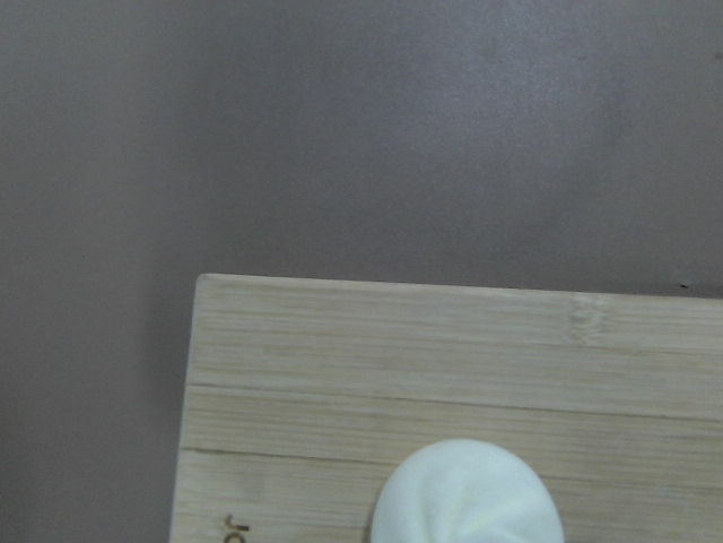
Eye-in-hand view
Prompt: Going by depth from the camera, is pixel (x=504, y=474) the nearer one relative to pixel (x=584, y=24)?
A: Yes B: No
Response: A

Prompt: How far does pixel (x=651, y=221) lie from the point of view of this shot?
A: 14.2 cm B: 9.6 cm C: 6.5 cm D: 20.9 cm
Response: D

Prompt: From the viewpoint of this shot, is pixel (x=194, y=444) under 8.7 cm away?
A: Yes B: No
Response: B

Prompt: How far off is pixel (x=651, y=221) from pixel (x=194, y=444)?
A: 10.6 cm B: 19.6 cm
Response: B

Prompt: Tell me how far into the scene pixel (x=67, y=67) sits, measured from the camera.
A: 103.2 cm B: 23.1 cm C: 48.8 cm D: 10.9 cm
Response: B

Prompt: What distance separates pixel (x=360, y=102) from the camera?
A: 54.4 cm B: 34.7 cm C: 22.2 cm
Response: C

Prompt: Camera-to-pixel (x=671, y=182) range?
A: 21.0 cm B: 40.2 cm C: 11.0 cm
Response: A

